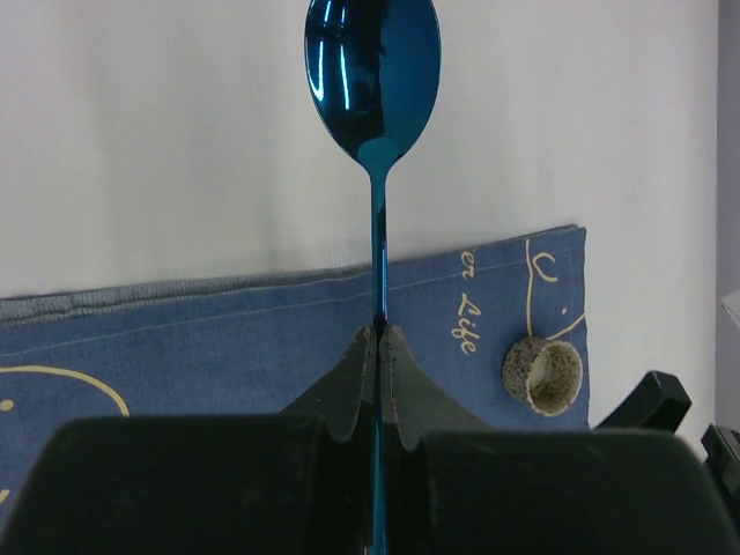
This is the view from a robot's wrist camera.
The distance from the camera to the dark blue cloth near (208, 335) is 321 millimeters.
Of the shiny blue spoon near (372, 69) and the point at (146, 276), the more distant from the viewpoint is the point at (146, 276).
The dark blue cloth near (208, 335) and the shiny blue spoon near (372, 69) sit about 252 millimeters from each other.
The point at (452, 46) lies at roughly 387 millimeters from the camera.
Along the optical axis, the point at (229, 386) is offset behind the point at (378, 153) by 198 millimeters.
